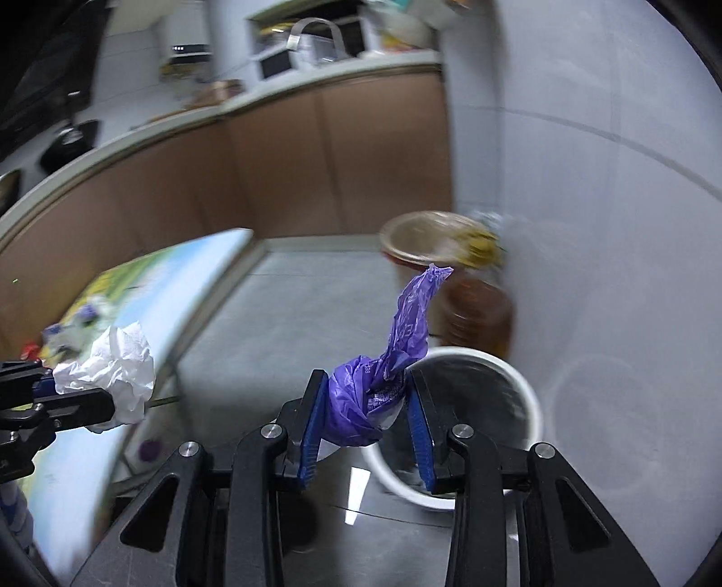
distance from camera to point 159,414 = 67.4cm.
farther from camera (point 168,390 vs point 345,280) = Point 345,280.
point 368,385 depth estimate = 10.6cm.
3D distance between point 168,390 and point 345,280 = 78.1cm.
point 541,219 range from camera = 36.7cm.
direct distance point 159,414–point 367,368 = 93.8cm.
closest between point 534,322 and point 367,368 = Point 367,368.
